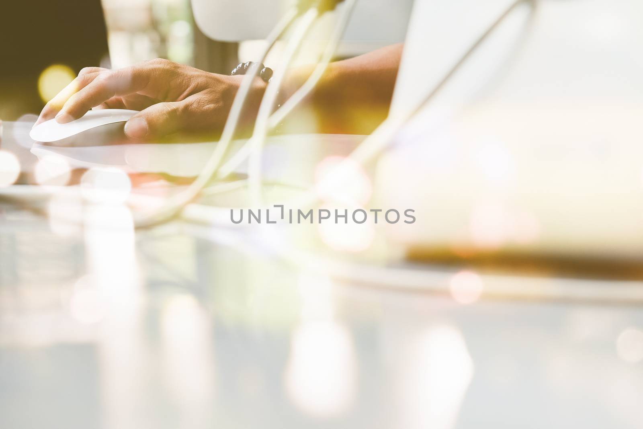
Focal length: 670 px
Query: Answer this for the image: the white computer mouse at 79,124 closer to the camera than the white cable at 224,139?
Result: No.
Query: How far is the point at 479,200 from me, looking through this camera? Reply in plain English.
Result: 33.9 centimetres, roughly.
Query: Which is at a greater distance from the camera, the point at 300,131 or the point at 181,224? Reply in plain English.
Result: The point at 300,131 is more distant.
Query: Range to the point at 403,188? Reply in plain English.
Result: The point at 403,188 sits about 34.7 centimetres away.
Query: need distance the white computer mouse at 79,124 to the white cable at 224,139
Reply in plain English.
Result: Somewhere around 17.7 centimetres.
